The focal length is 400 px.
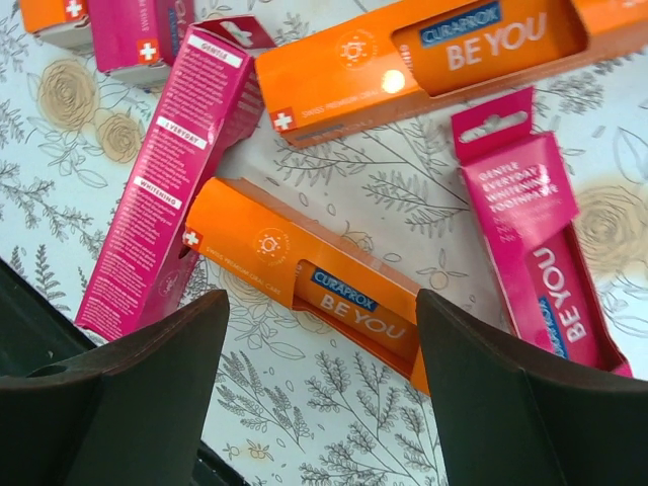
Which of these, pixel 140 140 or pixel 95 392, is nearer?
pixel 95 392

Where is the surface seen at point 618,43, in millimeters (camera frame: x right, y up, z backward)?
(116, 81, -155)

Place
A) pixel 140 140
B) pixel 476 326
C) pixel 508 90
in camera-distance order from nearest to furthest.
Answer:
pixel 476 326
pixel 508 90
pixel 140 140

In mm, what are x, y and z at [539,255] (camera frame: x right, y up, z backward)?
(91, -3, -167)

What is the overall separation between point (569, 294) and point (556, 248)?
0.020 meters

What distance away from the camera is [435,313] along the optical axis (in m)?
0.123

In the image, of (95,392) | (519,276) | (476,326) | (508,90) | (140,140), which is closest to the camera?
(95,392)

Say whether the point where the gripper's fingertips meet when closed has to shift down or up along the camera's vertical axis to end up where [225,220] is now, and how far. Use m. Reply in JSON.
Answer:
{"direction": "up", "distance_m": 0.031}

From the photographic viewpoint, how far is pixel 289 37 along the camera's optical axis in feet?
0.644

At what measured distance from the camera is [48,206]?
239mm

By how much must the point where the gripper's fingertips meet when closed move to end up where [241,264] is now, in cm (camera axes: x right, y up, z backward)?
(-3.6, 1.1, -3.2)

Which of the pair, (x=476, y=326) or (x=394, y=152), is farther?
(x=394, y=152)

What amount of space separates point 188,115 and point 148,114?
0.058 metres

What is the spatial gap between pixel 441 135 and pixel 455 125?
0.054 ft

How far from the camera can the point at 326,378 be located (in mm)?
219

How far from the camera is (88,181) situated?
0.756 ft

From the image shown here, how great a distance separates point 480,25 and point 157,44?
0.136 m

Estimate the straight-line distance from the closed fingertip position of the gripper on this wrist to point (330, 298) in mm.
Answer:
33

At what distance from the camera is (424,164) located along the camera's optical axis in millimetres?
193

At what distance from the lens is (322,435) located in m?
0.224

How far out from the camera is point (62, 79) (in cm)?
22.4

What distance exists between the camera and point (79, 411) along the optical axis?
6.0 centimetres

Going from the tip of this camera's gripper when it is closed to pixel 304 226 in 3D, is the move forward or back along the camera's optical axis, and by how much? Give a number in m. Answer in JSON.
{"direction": "forward", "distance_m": 0.031}

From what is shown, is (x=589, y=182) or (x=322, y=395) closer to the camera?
(x=589, y=182)

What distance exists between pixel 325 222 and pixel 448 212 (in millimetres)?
61

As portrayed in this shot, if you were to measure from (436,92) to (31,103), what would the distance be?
0.229 m

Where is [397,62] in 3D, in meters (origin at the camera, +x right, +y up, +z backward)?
(0.029, 0.073, -0.156)
